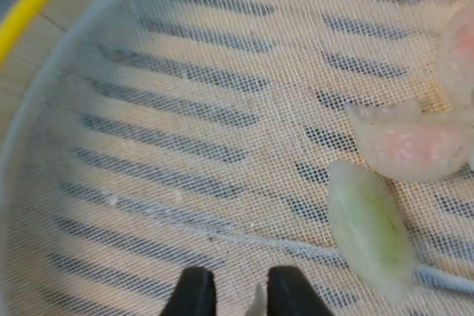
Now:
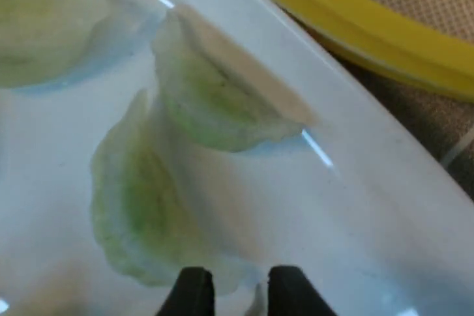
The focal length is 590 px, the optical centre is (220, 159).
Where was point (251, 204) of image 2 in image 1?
out of view
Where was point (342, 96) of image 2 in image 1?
out of view
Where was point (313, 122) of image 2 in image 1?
out of view
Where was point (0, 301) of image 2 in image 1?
out of view
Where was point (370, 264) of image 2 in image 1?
out of view
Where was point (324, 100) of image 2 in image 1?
out of view
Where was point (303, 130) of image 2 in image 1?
out of view
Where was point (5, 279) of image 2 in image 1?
out of view
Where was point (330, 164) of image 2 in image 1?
out of view
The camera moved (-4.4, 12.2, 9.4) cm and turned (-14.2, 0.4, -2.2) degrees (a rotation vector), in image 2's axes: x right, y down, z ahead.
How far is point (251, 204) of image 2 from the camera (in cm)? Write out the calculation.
Match in image 1: out of view, so can't triangulate
Estimated depth ~ 17.6 cm
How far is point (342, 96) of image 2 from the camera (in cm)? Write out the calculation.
Match in image 1: out of view, so can't triangulate
Estimated depth ~ 15.2 cm
